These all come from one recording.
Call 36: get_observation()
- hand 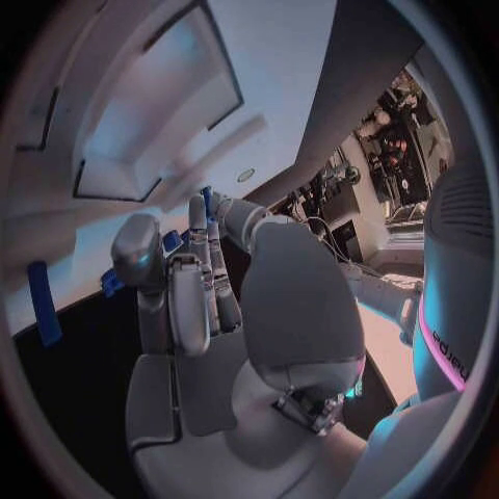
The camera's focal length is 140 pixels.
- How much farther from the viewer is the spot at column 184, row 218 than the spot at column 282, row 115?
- About 0.074 meters
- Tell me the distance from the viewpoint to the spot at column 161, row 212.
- About 0.121 meters
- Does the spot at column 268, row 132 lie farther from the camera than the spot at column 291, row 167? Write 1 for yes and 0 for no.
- 0
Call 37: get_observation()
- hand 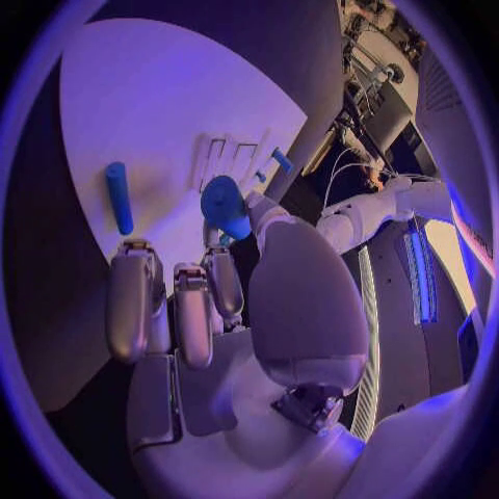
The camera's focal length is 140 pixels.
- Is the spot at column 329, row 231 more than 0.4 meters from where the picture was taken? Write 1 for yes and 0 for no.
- 0
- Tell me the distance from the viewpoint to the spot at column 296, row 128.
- About 0.250 meters
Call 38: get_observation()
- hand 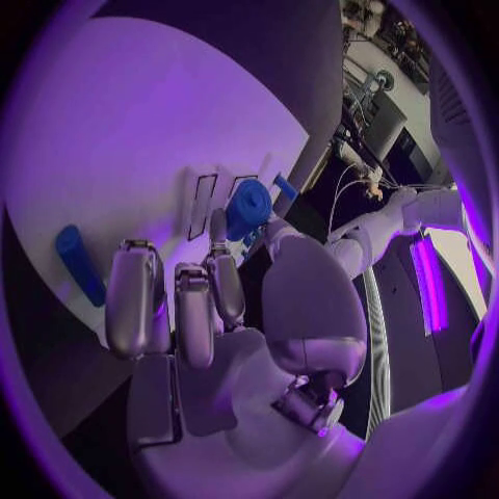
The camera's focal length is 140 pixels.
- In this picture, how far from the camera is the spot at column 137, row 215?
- About 0.074 meters
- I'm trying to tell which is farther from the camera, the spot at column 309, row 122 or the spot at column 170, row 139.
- The spot at column 309, row 122
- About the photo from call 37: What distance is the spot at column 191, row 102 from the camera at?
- About 0.080 meters
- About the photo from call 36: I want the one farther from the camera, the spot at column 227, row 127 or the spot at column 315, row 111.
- The spot at column 315, row 111
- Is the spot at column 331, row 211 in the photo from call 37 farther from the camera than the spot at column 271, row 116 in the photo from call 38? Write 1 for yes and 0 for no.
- 1
